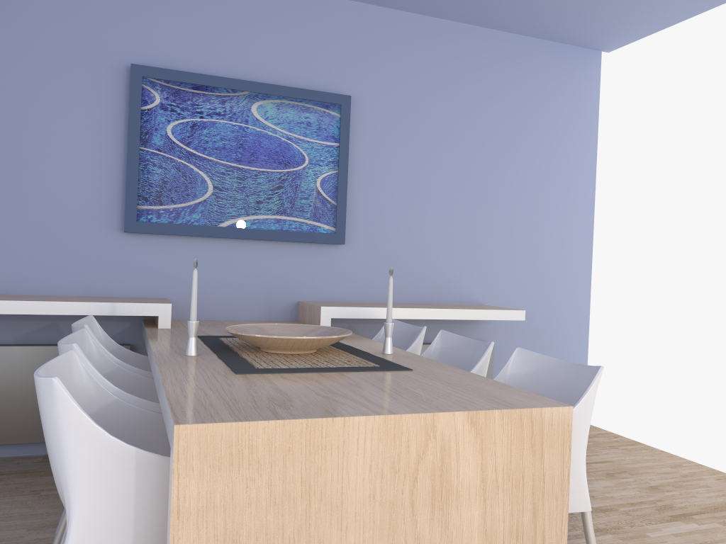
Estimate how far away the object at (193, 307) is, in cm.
224.3
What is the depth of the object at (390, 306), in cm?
251.3
